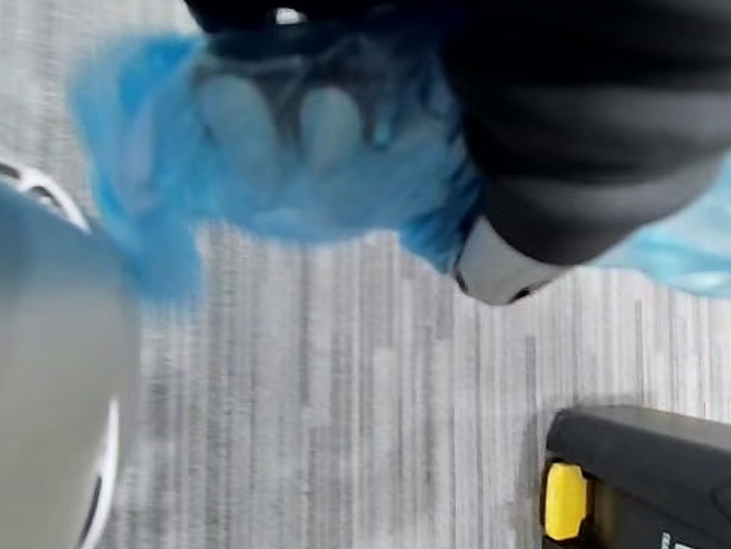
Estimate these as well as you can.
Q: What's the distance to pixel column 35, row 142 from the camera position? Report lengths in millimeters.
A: 471 millimeters
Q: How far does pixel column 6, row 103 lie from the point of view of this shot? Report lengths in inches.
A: 18.2 inches
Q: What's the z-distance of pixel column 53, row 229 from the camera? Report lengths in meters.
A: 0.106 meters
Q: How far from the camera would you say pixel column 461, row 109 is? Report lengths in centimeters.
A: 7.2 centimeters
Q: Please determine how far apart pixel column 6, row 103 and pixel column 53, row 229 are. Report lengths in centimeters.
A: 48.0 centimeters
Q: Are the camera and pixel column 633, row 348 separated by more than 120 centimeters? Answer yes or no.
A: No
